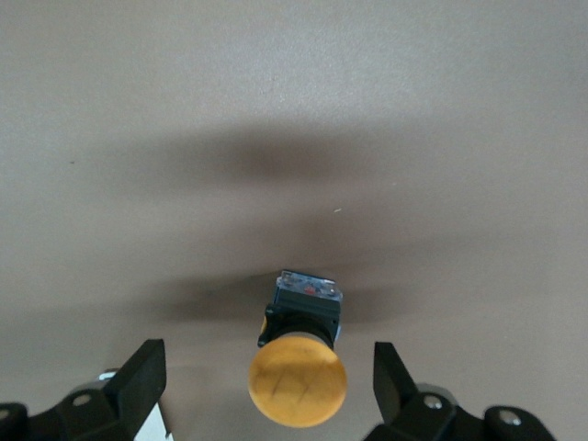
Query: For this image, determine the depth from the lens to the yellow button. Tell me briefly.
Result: About 5.3in.
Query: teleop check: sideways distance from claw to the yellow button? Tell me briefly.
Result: 0.4in right, roughly.
